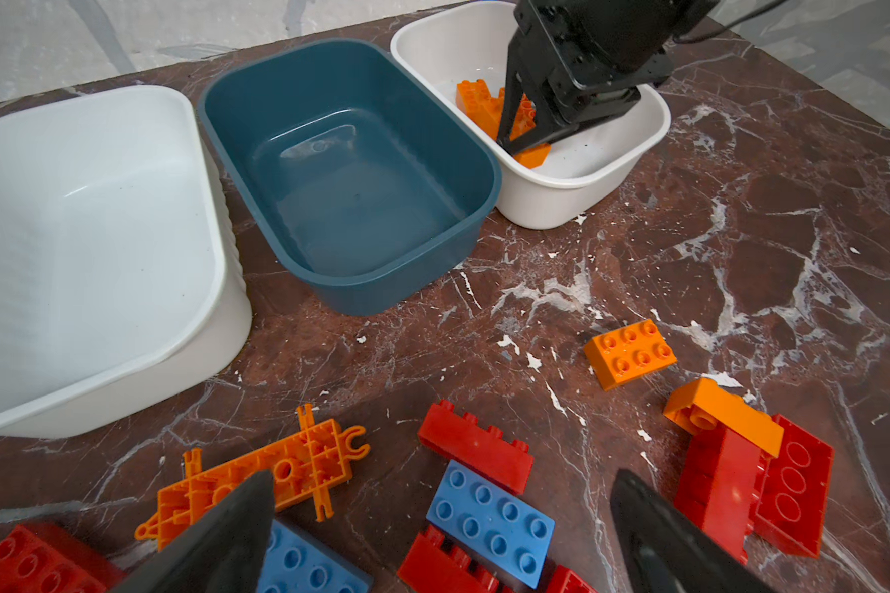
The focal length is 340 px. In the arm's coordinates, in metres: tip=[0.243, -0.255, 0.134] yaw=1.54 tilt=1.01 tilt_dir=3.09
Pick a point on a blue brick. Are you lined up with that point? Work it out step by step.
Blue brick: pixel (475, 510)
Spot straight below the gripper: (431, 506)
Offset right in the image ≈ 0.023 m
Offset up in the image ≈ -0.002 m
Image right, in the arm's axes = (cos(yaw), sin(yaw)) = (cos(1.54), sin(1.54)) = (0.031, 1.000)
Image up, in the arm's axes = (-sin(yaw), cos(yaw)) = (-1.000, 0.031)
Move = offset right × image right + offset up × image up = 0.023 × (0.031, 1.000) + (-0.002) × (-1.000, 0.031) = (0.003, 0.023) m
Target = tip + move = (0.243, -0.255) + (0.003, 0.023) = (0.246, -0.232) m
Distance to move = √(0.003² + 0.023²) = 0.023 m
Lined up (within 0.02 m)? 0.023 ≥ 0.02, so no
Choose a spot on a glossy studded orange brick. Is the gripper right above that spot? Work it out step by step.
Glossy studded orange brick: pixel (629, 354)
Spot straight below the gripper: (431, 506)
Offset right in the image ≈ 0.133 m
Offset up in the image ≈ 0.083 m
Image right, in the arm's axes = (cos(yaw), sin(yaw)) = (cos(1.54), sin(1.54)) = (0.031, 1.000)
Image up, in the arm's axes = (-sin(yaw), cos(yaw)) = (-1.000, 0.031)
Move = offset right × image right + offset up × image up = 0.133 × (0.031, 1.000) + 0.083 × (-1.000, 0.031) = (-0.079, 0.136) m
Target = tip + move = (0.243, -0.255) + (-0.079, 0.136) = (0.164, -0.119) m
Distance to move = √((-0.079)² + 0.136²) = 0.157 m
Lined up (within 0.02 m)? 0.157 ≥ 0.02, so no
